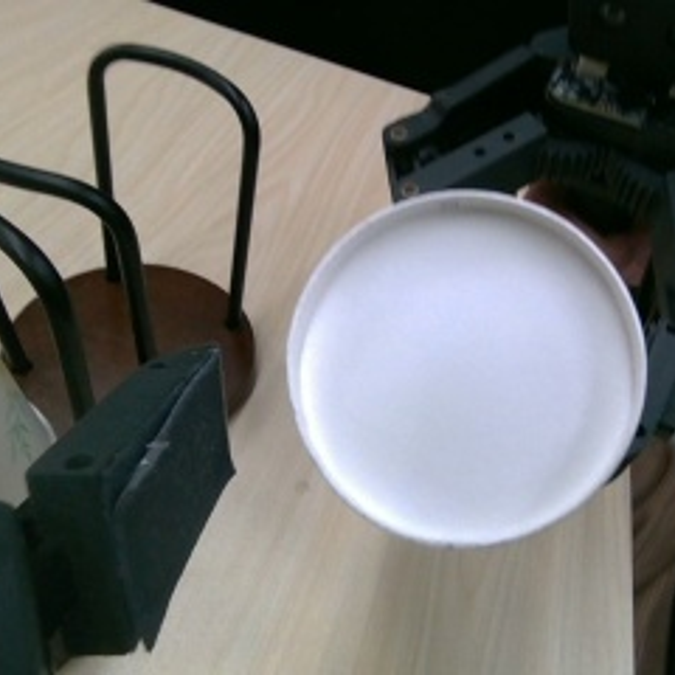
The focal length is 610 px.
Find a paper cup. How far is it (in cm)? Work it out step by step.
Pixel: (468, 344)
Opposite edges: (307, 446), (624, 288)
Apparent span = √((624 − 307)² + (446 − 288)²) = 354 px
True span ≈ 5.1 cm
Distance from the camera = focal length × true span ÷ apparent span = 610 × 5.1 ÷ 354 = 8.8 cm
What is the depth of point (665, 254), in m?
0.153
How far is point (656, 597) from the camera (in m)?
0.332
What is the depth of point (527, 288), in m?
0.089
